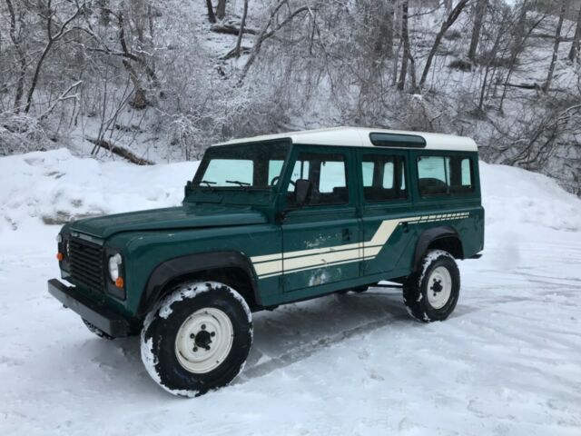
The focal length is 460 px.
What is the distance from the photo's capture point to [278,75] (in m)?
15.6

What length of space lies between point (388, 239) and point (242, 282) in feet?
5.34

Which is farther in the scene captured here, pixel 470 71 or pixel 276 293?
pixel 470 71

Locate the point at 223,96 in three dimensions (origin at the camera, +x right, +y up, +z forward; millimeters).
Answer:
(-2099, 3813, 14391)

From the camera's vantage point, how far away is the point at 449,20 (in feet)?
55.6

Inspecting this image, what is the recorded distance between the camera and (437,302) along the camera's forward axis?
5117mm

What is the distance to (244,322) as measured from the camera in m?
3.55

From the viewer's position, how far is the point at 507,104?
19328mm

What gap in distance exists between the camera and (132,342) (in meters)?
4.38

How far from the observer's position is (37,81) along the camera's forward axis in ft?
41.6

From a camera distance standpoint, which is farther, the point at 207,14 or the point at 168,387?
the point at 207,14

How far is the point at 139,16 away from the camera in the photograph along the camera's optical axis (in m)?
13.6

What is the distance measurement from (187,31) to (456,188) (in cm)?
1210

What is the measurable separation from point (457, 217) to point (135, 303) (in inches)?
148

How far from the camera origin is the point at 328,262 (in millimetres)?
4113

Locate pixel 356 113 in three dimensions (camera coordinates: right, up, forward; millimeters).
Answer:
(2278, 3628, 15828)

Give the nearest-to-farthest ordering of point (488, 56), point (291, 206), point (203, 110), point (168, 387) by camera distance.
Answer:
point (168, 387) → point (291, 206) → point (203, 110) → point (488, 56)

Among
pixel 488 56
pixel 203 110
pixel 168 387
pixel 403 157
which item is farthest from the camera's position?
pixel 488 56

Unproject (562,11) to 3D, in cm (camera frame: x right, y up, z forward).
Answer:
(1107, 841, 1862)

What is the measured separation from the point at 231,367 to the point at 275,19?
14.4 meters

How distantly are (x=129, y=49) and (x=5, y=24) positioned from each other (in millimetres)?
3207

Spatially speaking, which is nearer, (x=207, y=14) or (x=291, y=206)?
(x=291, y=206)

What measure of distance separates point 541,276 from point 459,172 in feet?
9.35
